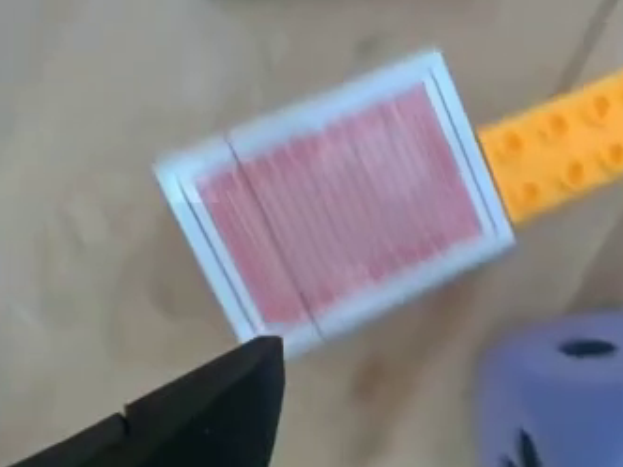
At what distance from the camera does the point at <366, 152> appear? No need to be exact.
18cm
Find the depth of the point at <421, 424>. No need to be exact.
21cm
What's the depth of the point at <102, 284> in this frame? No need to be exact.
20cm
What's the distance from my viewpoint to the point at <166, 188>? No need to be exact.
18cm
